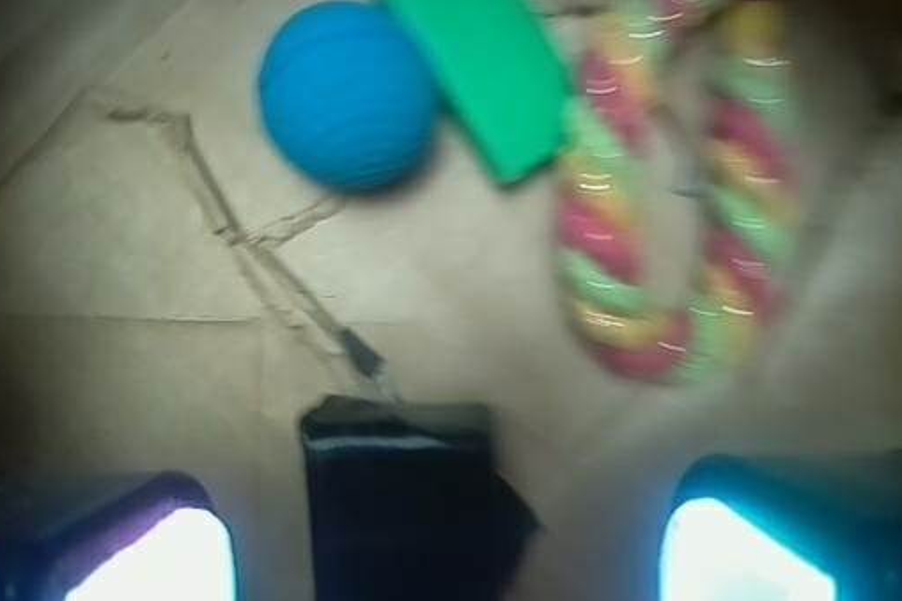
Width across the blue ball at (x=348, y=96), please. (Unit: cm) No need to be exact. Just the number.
4
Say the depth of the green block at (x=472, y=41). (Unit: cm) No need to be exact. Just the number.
14
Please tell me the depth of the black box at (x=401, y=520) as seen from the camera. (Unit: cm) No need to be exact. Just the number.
14
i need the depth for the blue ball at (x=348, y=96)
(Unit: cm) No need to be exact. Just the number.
13
